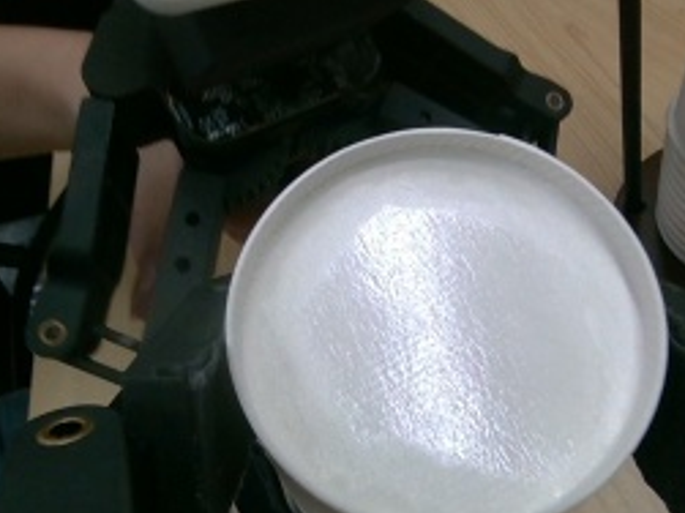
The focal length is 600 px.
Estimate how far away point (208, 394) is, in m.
0.071
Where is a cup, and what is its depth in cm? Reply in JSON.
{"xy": [448, 334], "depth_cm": 7.8}
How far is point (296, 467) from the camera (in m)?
0.070
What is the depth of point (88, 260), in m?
0.117
